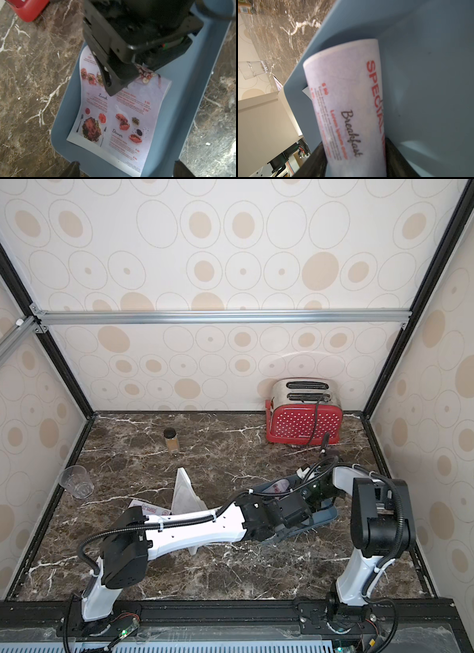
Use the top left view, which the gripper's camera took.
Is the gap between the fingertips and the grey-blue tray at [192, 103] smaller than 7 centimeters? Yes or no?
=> No.
